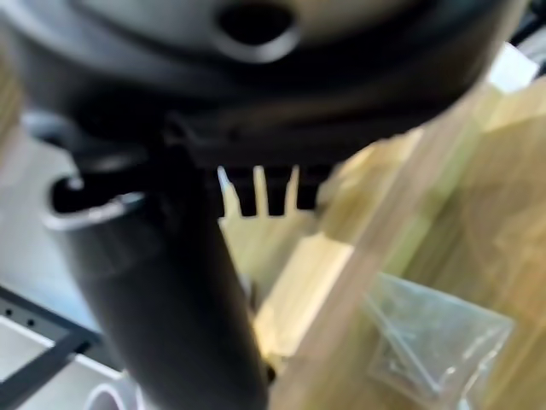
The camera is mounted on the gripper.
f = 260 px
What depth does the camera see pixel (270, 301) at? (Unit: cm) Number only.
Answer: 16.6
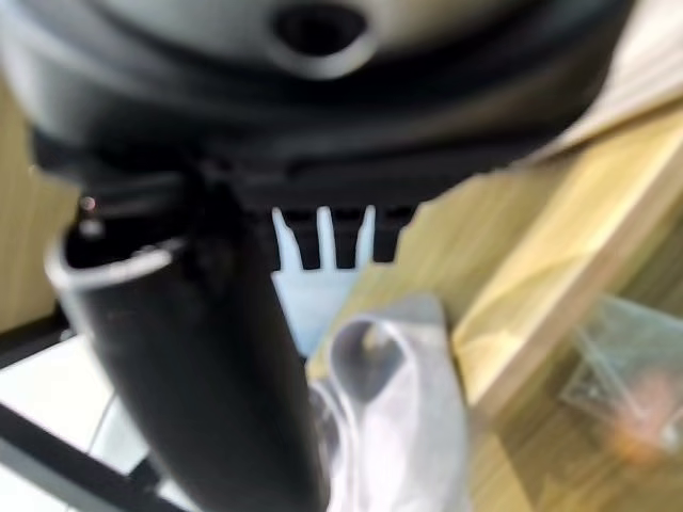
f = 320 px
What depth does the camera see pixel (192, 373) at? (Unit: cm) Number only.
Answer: 6.1
